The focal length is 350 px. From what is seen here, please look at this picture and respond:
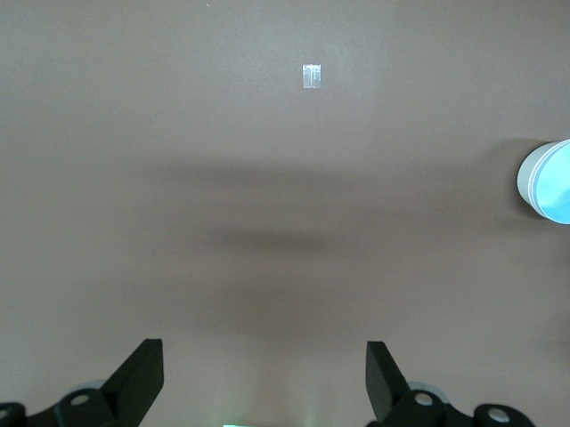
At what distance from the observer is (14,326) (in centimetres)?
59.8

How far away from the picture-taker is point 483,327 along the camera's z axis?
604 millimetres

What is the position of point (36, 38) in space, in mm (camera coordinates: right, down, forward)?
(-333, -236, 453)

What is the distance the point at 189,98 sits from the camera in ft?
1.57

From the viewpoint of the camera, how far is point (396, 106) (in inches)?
19.12

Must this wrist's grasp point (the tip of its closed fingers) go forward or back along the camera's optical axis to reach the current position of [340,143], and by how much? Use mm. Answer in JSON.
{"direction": "forward", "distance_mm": 338}

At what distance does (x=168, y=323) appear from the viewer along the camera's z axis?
595 mm

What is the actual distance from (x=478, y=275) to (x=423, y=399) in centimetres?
54.8

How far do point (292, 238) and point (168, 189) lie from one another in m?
0.20

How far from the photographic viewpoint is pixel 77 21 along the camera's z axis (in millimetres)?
447

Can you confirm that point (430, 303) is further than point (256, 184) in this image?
Yes

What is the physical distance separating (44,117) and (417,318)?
26.01 inches

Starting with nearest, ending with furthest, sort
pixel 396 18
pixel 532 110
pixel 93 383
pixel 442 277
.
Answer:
1. pixel 396 18
2. pixel 532 110
3. pixel 442 277
4. pixel 93 383

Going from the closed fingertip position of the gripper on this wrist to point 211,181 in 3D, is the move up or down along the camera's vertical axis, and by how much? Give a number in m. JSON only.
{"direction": "up", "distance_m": 0.116}

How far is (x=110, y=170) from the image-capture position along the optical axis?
20.14 inches

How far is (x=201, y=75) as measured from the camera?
0.47 metres

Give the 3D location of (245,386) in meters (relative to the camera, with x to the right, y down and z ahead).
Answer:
(-0.079, 0.315, 0.639)

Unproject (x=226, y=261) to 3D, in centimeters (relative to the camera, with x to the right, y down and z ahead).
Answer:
(-9.9, 7.2, 56.0)

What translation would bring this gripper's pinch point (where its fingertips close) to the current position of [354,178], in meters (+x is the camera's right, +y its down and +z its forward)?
(0.111, -0.121, 0.355)

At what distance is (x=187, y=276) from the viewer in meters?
0.57

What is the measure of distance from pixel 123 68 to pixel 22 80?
0.14m

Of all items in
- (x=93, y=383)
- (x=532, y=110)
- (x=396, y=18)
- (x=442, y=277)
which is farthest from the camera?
(x=93, y=383)

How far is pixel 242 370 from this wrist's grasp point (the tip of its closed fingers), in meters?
0.52

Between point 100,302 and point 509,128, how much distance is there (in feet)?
2.31

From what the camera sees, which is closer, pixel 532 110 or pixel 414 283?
pixel 532 110

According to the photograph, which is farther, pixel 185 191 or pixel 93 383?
pixel 93 383

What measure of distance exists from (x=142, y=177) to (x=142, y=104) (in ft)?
0.35
